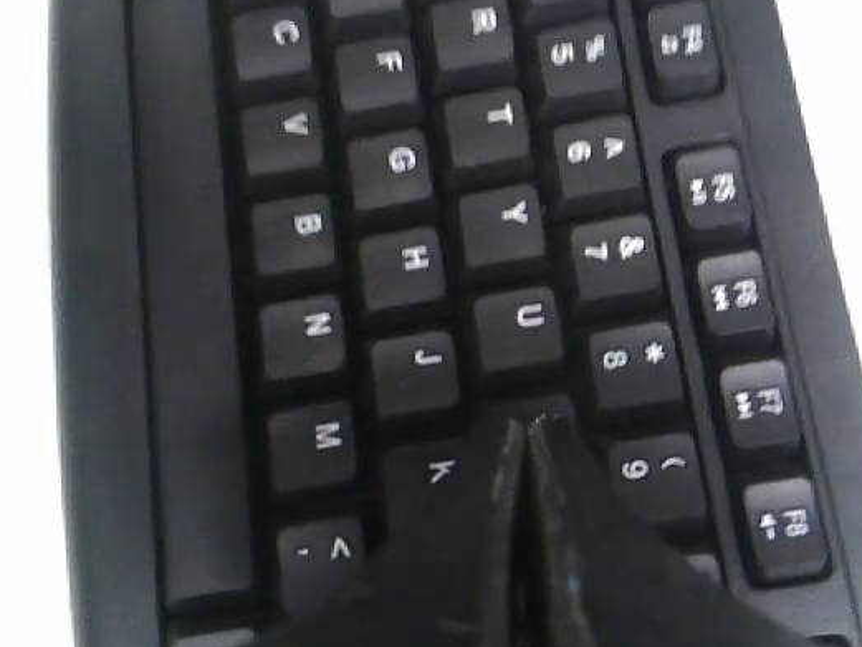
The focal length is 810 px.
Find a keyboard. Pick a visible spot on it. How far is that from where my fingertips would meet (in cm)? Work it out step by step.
Where the fingertips would meet: at (523, 519), depth ≈ 12.0 cm
Keyboard: at (401, 176), depth ≈ 14.9 cm
Ahead = object depth - fingertip depth = 14.9 - 12.0 = 2.9 cm
Right of the fingertips ≈ -2.2 cm
Down from the fingertips ≈ -5.5 cm
Distance = √(ahead² + right² + down²) = √(2.9² + (-2.2)² + (-5.5)²) = 6.6 cm
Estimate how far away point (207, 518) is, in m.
0.14
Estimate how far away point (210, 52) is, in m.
0.16
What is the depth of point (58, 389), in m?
0.15
